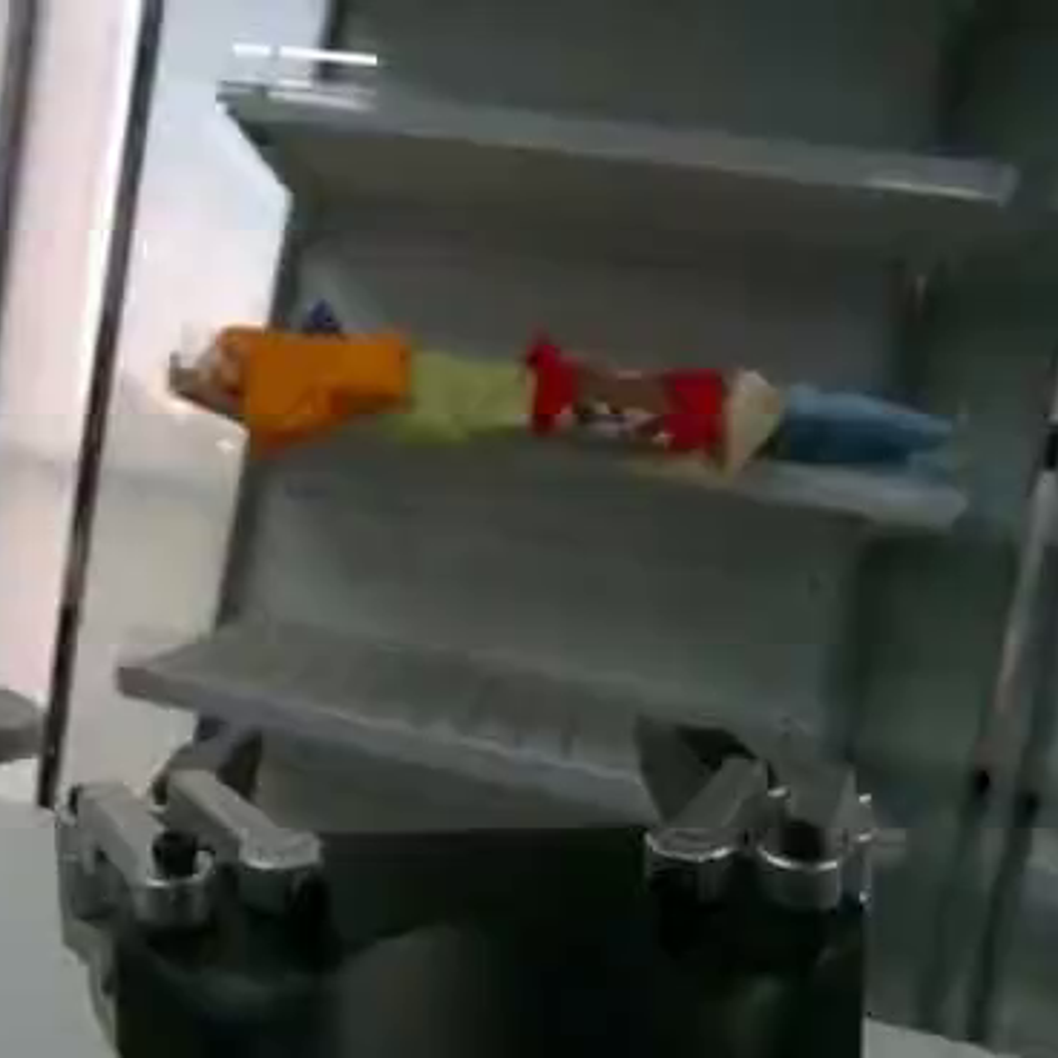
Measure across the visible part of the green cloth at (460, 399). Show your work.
True span: about 13.5 cm
Opposite edges: (409, 394), (529, 407)
Span in pixels = sqrt((529 - 409)^2 + (407 - 394)^2) = 121 px
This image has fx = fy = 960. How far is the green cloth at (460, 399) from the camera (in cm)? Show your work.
Distance from the camera = focal length * true span / span in pixels = 960 * 13.5 / 121 = 107.1 cm
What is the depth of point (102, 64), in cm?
175.2
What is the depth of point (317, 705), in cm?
110.4
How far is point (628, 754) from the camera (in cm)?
111.4
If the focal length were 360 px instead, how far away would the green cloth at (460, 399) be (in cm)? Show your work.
Distance from the camera = focal length * true span / span in pixels = 360 * 13.5 / 121 = 40.2 cm
